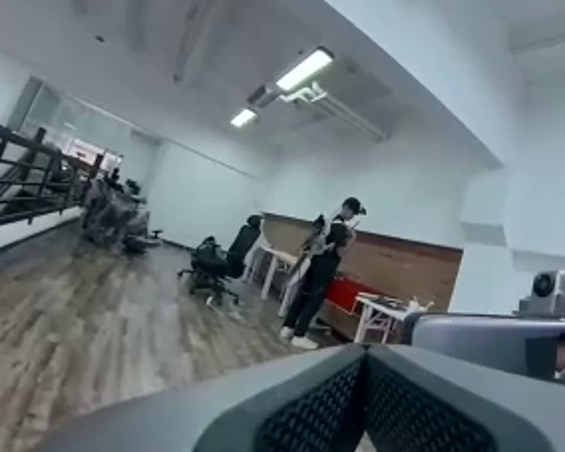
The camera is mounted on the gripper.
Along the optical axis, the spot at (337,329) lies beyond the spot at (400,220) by 0.55 meters.
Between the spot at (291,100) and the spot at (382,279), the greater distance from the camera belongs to the spot at (291,100).
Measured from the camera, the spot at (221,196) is 6.15 meters away.
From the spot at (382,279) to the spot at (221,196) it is 3.94 meters.
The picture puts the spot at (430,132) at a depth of 3.09 meters.
